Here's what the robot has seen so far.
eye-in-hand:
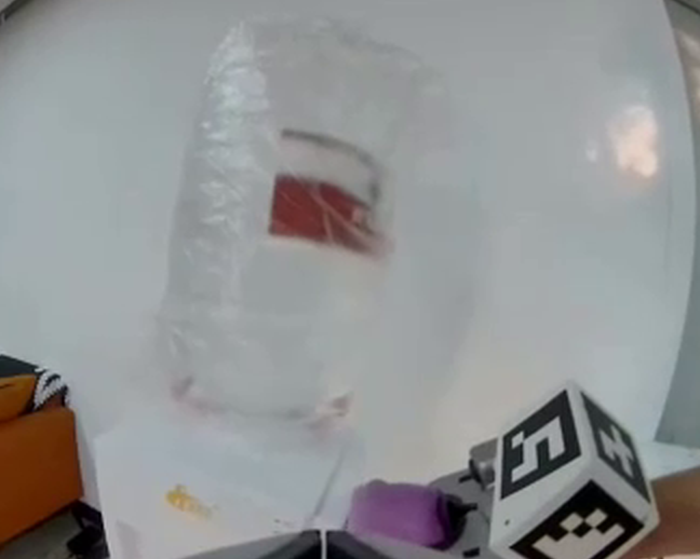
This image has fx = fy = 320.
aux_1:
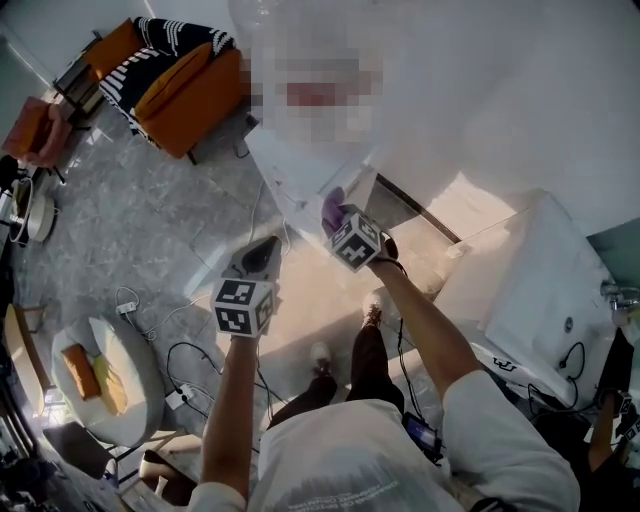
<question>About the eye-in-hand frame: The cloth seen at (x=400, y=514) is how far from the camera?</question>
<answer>7.0 in</answer>
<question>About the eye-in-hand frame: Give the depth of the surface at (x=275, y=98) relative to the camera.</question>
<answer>12.6 in</answer>
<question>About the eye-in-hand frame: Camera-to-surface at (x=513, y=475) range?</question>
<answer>5.5 in</answer>
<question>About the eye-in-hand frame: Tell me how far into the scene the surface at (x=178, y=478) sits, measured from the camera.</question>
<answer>10.0 in</answer>
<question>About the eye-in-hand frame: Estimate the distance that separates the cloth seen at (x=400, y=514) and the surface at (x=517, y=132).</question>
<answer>34.1 in</answer>
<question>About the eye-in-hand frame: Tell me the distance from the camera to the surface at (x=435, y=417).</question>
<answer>28.2 in</answer>
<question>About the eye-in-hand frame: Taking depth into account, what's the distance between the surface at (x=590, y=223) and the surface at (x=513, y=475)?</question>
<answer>31.2 in</answer>
